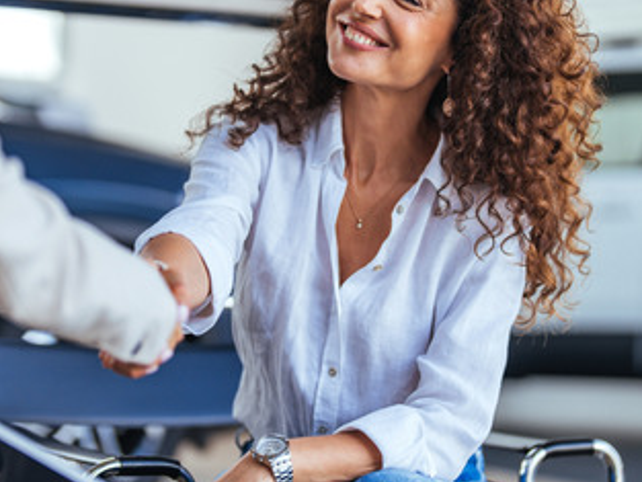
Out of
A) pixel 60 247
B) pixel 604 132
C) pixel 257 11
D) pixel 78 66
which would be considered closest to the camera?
pixel 60 247

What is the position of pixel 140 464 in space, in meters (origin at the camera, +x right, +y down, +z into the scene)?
(-0.20, 0.25, 1.91)

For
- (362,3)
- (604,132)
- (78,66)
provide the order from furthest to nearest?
(604,132)
(78,66)
(362,3)

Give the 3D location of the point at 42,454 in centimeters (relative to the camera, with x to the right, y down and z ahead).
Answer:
(-20, 15, 121)

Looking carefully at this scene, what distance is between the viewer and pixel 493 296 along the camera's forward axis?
1.92m

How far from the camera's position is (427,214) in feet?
6.45

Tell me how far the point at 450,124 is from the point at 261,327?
1.08 ft

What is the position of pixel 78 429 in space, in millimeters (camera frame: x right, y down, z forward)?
(-379, 296, 2661)

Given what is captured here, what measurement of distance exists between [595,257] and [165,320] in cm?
463

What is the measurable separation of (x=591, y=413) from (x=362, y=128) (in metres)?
4.86

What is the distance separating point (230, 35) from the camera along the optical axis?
3262mm

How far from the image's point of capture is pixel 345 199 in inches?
79.8

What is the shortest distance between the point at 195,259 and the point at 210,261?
0.02 metres

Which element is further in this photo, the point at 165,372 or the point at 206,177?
the point at 165,372

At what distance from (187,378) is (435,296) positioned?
0.75 meters

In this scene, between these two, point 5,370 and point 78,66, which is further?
point 78,66

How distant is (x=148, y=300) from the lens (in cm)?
114

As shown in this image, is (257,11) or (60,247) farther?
(257,11)

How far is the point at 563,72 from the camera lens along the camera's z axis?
2.02 m

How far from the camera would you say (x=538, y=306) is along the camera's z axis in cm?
206

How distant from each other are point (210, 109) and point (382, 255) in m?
0.31

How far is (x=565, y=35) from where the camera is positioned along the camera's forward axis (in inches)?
80.1

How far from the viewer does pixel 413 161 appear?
2045 millimetres
